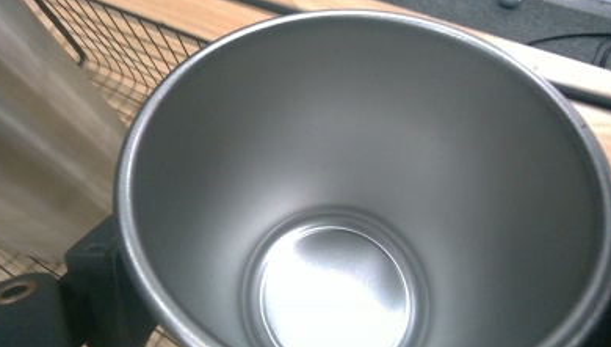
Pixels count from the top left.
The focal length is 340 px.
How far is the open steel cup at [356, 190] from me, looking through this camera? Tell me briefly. Along the camera's viewing axis, the open steel cup at [356, 190] is 5.2 inches out.
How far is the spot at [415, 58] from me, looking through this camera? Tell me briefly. Along the camera's viewing axis, the spot at [415, 58] is 3.7 inches out.
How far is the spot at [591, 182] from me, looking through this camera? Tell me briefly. Along the camera's viewing axis, the spot at [591, 182] is 2.7 inches out.
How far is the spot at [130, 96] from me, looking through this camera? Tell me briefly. Along the camera's viewing axis, the spot at [130, 96] is 10.1 inches out.
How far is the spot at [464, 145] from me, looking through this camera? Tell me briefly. Along the camera's viewing axis, the spot at [464, 145] is 3.8 inches out.
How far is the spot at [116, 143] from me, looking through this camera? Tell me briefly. Along the camera's viewing axis, the spot at [116, 143] is 7.0 inches out.
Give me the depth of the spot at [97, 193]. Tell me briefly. The depth of the spot at [97, 193] is 6.9 inches.
